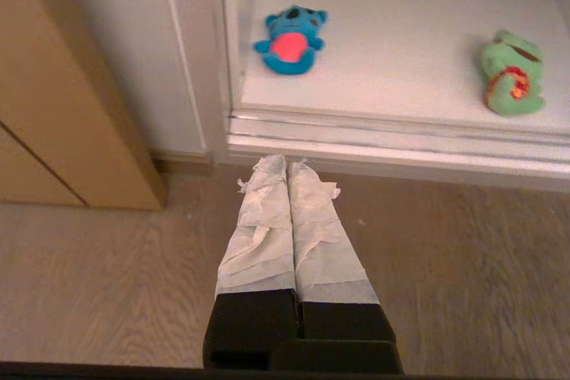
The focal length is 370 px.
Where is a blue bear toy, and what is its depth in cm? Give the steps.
Location: (294, 43)
Edges: (283, 73), (296, 5)
Size in the image = sqrt((296 - 283)^2 + (73 - 5)^2) = 69 px
Real size ≈ 15.2 cm
Distance from the camera = focal length * real size / size in the image = 370 * 15.2 / 69 = 81.5 cm
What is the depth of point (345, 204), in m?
0.753
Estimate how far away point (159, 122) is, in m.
0.645
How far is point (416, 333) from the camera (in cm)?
65.1
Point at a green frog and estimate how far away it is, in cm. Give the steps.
Location: (511, 54)
Edges: (510, 33), (514, 115)
Size in the image = sqrt((514 - 510)^2 + (115 - 33)^2) = 82 px
Real size ≈ 17.1 cm
Distance from the camera = focal length * real size / size in the image = 370 * 17.1 / 82 = 77.2 cm
